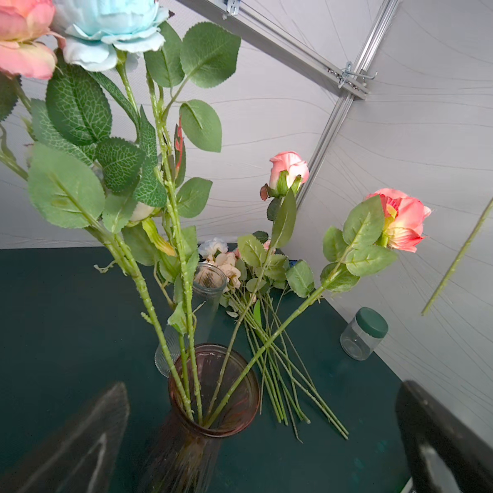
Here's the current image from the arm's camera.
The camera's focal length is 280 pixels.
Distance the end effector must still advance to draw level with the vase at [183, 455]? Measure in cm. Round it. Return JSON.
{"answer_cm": 11}

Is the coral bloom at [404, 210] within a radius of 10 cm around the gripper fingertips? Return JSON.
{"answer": false}

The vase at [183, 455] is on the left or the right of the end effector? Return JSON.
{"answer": "left"}

